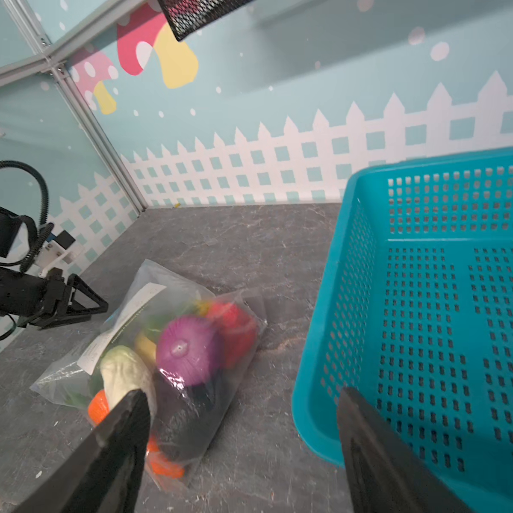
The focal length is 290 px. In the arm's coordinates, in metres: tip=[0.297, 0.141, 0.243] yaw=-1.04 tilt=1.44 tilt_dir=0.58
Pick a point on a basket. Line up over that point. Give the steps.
Basket: at (487, 319)
Spot straight below the gripper: below the picture
Error right in the picture ≈ 0.203 m
Error up in the picture ≈ 0.159 m
Picture right, in the arm's axes = (cos(yaw), sin(yaw)) = (cos(-1.04), sin(-1.04)) = (0.506, -0.862)
Picture up, in the arm's axes = (-sin(yaw), cos(yaw)) = (0.862, 0.506)
Move = error right × picture right + error up × picture up = 0.203 × (0.506, -0.862) + 0.159 × (0.862, 0.506) = (0.240, -0.095) m
New position = tip + move = (0.297, 0.141) + (0.240, -0.095) = (0.537, 0.046) m
Distance to move = √(0.240² + (-0.095)²) = 0.258 m
Already lined up (within 0.02 m)? 0.258 ≥ 0.02, so no
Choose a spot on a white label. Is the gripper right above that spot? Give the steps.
White label: at (151, 289)
Spot straight below the gripper: below the picture
Error right in the picture ≈ -0.190 m
Error up in the picture ≈ 0.267 m
Picture right, in the arm's axes = (cos(yaw), sin(yaw)) = (cos(-1.04), sin(-1.04)) = (0.506, -0.862)
Picture up, in the arm's axes = (-sin(yaw), cos(yaw)) = (0.862, 0.506)
Move = error right × picture right + error up × picture up = -0.190 × (0.506, -0.862) + 0.267 × (0.862, 0.506) = (0.134, 0.299) m
New position = tip + move = (0.297, 0.141) + (0.134, 0.299) = (0.431, 0.440) m
Distance to move = √(0.134² + 0.299²) = 0.328 m
Lined up (within 0.02 m)? 0.328 ≥ 0.02, so no
